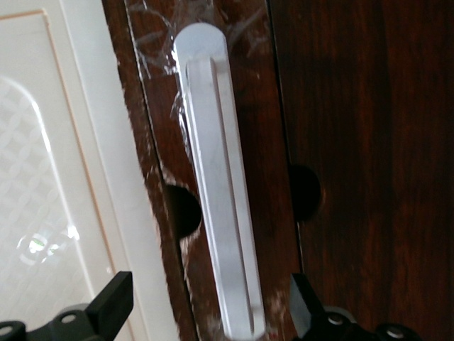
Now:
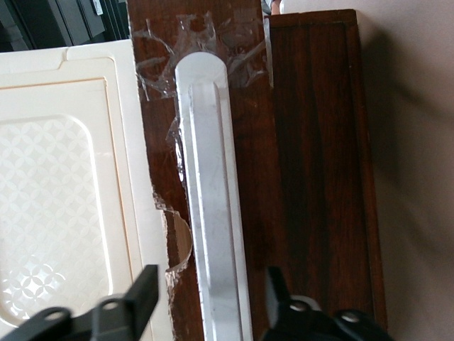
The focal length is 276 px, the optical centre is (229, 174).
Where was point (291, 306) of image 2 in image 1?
on the gripper
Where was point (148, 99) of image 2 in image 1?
moved
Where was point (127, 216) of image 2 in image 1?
[105, 217]
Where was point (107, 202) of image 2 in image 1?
[76, 200]
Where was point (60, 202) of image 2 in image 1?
[13, 201]
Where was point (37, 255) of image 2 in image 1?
out of view
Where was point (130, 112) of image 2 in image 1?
[90, 66]
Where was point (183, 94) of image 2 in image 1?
moved
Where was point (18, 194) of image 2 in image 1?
out of view
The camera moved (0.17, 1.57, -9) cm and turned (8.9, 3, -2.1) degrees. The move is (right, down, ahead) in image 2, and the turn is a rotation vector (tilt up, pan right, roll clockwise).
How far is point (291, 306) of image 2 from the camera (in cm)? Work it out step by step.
Same point in image 1: it moves with the camera, so can't triangulate
Depth by eye ≈ 11.0 cm
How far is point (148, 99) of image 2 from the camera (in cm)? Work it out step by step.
Same point in image 1: it moved, so can't triangulate
Depth by eye ≈ 16.5 cm
